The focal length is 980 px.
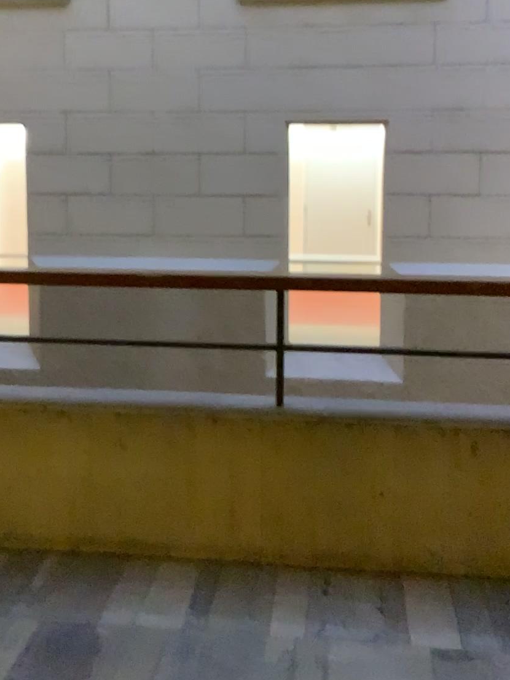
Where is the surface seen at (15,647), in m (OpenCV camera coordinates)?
(-0.64, 0.82, 2.72)

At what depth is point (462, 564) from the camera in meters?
3.25

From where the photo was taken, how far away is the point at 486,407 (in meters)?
3.18

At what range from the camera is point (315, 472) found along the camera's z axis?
325 cm

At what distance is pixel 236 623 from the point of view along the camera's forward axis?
2.89m

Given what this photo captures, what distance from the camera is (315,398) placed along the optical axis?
322 centimetres

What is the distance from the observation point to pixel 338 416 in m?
3.20

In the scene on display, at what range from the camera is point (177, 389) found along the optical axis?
3.26m

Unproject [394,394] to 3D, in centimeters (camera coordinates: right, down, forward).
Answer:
(44, 17, 323)

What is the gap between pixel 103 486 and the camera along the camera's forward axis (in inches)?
131

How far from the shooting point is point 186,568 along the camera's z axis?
3222 millimetres
